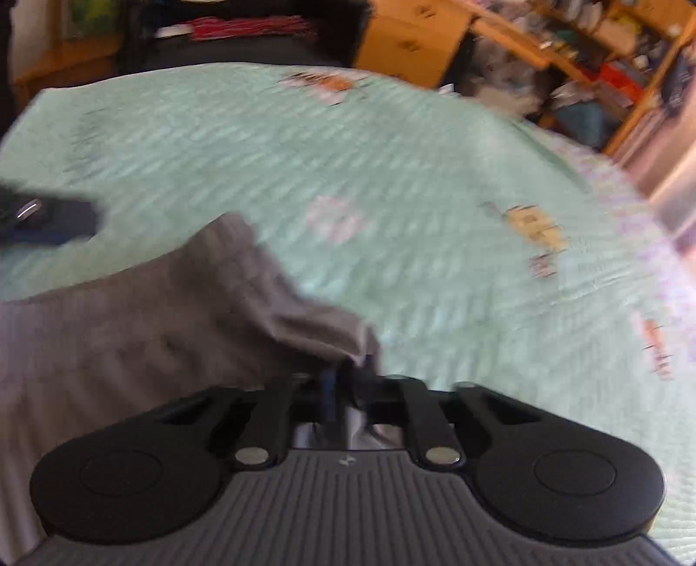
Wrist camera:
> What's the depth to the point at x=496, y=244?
~34.9 cm.
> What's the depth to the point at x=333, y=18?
~76.7 cm.
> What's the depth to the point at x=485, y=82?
~148.9 cm.
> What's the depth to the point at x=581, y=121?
~137.6 cm.
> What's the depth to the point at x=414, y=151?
~39.8 cm.
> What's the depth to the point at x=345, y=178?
~32.6 cm.
